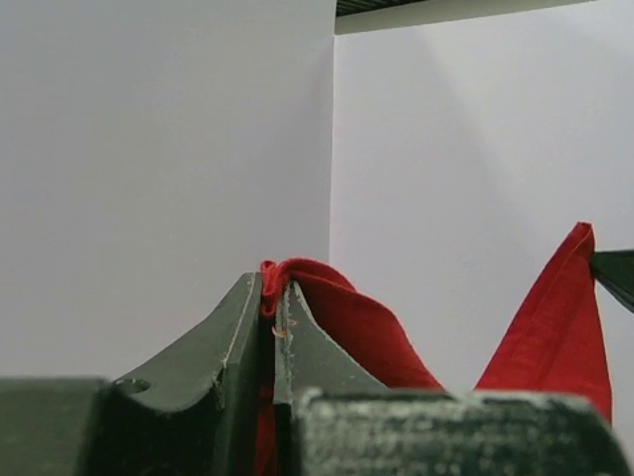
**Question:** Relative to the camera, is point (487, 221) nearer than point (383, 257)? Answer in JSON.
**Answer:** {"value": true}

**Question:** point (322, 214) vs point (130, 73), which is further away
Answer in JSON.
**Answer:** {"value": "point (322, 214)"}

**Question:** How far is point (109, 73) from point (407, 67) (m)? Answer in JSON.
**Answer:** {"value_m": 0.580}

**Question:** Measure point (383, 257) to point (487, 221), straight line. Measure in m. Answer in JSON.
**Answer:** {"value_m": 0.245}

